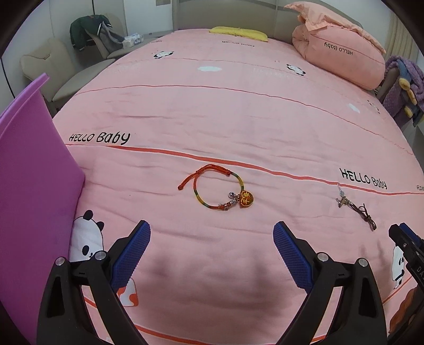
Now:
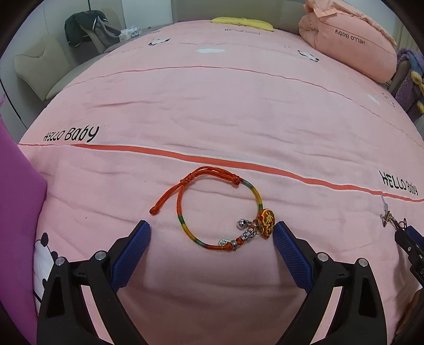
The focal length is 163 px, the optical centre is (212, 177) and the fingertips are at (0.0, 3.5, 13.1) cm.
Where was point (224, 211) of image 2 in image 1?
[221, 188]
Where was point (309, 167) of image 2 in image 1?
[277, 164]
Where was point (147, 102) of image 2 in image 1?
[165, 117]
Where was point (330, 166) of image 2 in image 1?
[293, 164]
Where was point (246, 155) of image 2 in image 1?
[235, 156]
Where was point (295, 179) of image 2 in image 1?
[265, 171]
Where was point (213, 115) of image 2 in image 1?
[213, 129]
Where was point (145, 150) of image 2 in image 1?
[170, 152]
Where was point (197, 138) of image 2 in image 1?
[203, 145]
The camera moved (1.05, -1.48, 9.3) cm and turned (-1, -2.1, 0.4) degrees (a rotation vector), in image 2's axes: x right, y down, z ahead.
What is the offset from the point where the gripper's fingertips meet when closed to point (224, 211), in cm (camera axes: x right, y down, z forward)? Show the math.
Same point in image 1: (221, 188)
Lens distortion: small
Corrected for the turn = (221, 188) rotated by (1, 2.1, -0.4) degrees = (227, 185)
Parallax in y = 185 − 211 = -26 px
Pixels from centre = 185 − 177 = 8 px
Depth = (focal length × move down − pixels from centre × move ahead) / parallax = (163 × (-1.48) − 8 × 9.3) / (-26) = (-241.24 − 74.4) / (-26) = -315.64 / (-26) = 12.1 cm
Right of the camera = (x − centre x) × depth / focal length = (224 − 212) × 12.1 / 163 = 0.9 cm
Down from the camera = (y − centre y) × depth / focal length = (211 − 177) × 12.1 / 163 = 2.5 cm
From the fingertips = (right, down, depth) − fingertips = (0.9, 2.5, 12.1) − (0.0, 3.5, 13.1) = (0.9, -1.0, -1.0) cm
Between the fingers? maybe
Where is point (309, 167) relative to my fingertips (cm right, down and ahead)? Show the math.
Same point in image 1: (277, 164)
Lens distortion: too large to triangulate
Depth by eye ≈ 14.3 cm
Right of the camera ≈ 9.8 cm
Down from the camera ≈ -1.0 cm
From the fingertips = (right, down, depth) − fingertips = (9.8, -1.0, 14.3) − (0.0, 3.5, 13.1) = (9.8, -4.5, 1.2) cm
Between the fingers? no
